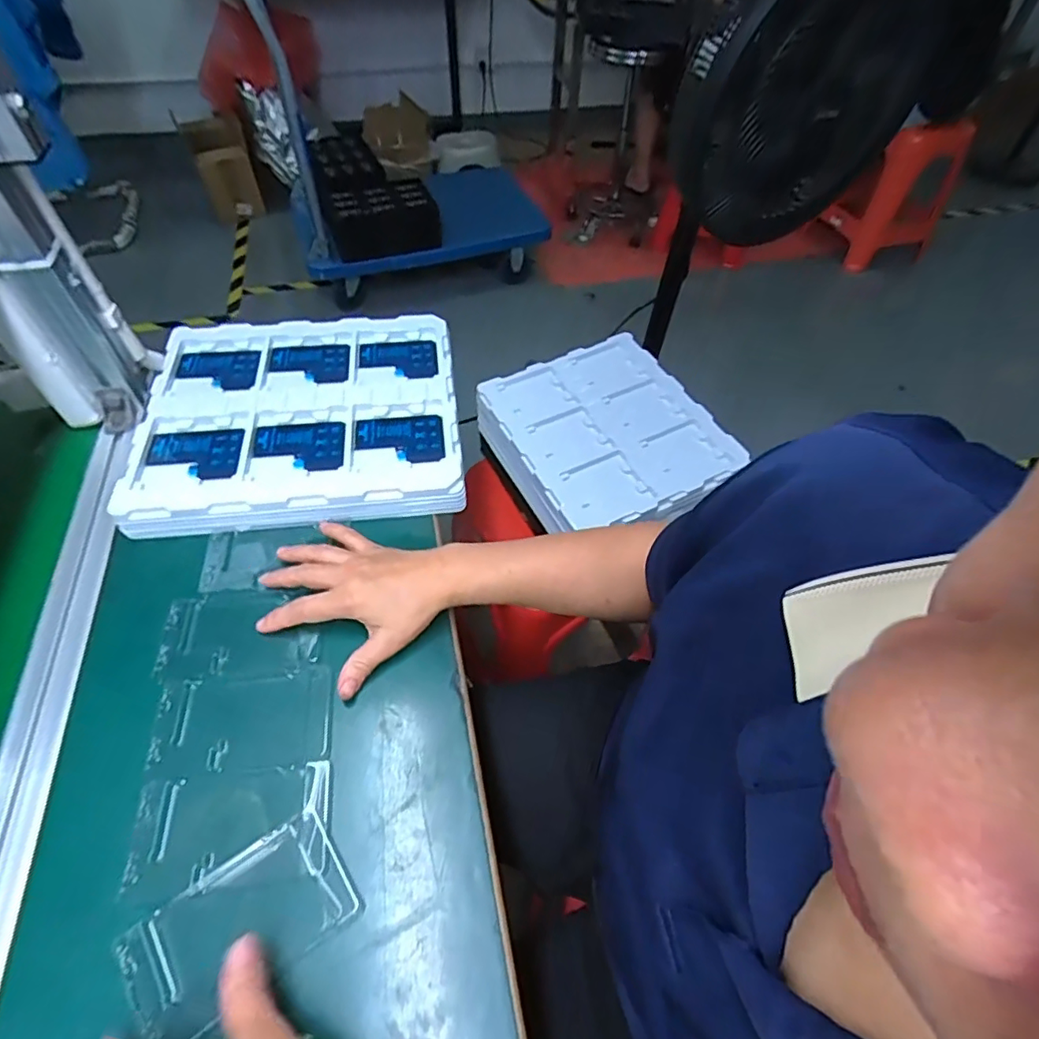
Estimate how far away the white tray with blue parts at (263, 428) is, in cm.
61.1
